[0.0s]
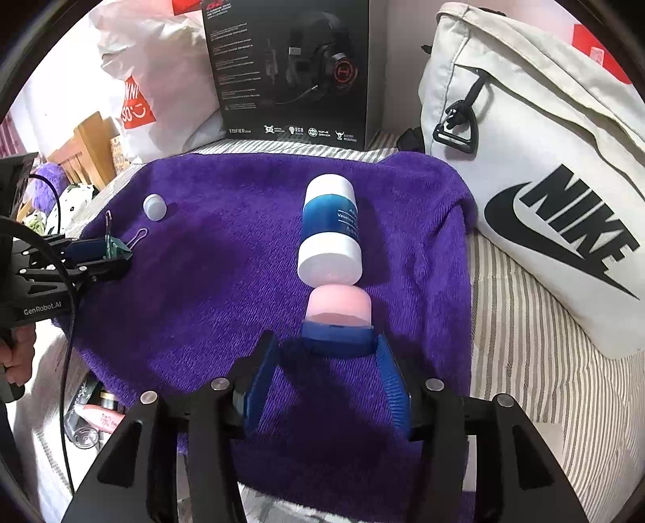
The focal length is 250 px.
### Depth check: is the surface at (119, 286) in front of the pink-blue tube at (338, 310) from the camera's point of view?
no

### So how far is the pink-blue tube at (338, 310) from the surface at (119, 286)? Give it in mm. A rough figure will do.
187 millimetres

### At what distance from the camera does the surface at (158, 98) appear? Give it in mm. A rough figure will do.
202 millimetres

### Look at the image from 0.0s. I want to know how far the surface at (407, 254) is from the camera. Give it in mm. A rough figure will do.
161 millimetres

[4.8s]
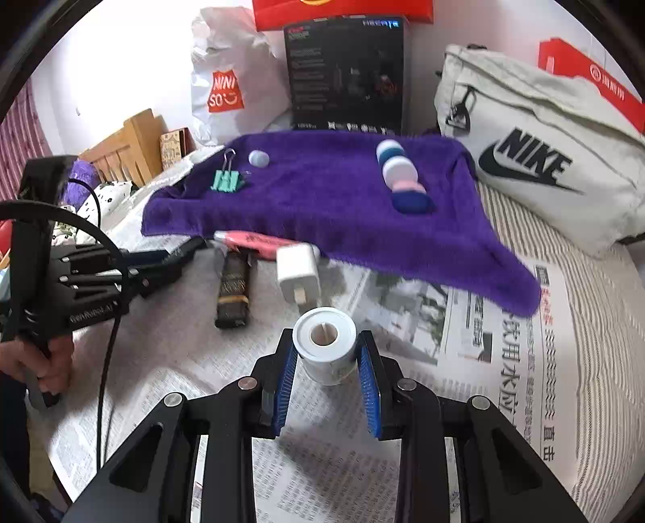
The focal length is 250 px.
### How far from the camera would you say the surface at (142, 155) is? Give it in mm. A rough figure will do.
644 millimetres

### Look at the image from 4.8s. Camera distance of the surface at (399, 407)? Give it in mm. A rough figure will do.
72 millimetres

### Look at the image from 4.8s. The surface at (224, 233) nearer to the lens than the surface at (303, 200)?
yes

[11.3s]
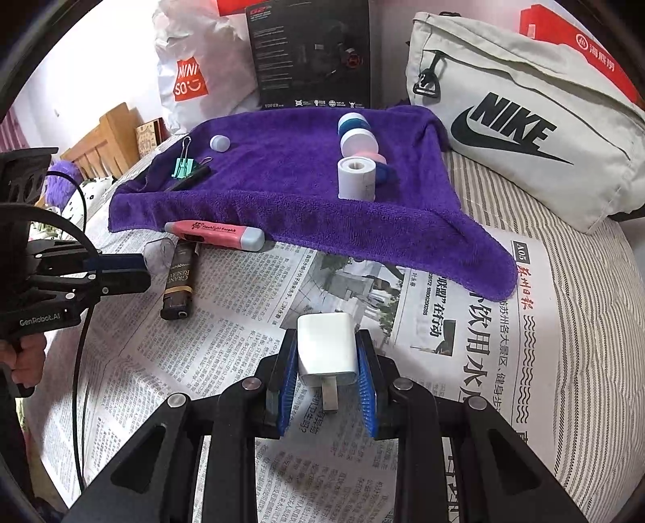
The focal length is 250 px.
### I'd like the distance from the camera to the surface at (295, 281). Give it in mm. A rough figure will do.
155 millimetres

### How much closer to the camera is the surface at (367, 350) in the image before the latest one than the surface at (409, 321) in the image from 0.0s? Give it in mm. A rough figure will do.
33 millimetres

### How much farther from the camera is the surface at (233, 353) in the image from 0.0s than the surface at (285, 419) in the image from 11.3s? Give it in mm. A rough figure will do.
57 millimetres

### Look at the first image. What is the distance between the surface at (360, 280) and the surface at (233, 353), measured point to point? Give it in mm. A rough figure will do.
88 millimetres

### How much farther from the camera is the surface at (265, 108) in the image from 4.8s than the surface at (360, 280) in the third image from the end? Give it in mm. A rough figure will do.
228 millimetres

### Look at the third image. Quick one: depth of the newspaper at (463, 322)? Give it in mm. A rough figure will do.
126 millimetres

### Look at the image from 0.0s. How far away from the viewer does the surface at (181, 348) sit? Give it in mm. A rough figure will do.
128 millimetres

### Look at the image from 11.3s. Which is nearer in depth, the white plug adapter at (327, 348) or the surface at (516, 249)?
the white plug adapter at (327, 348)

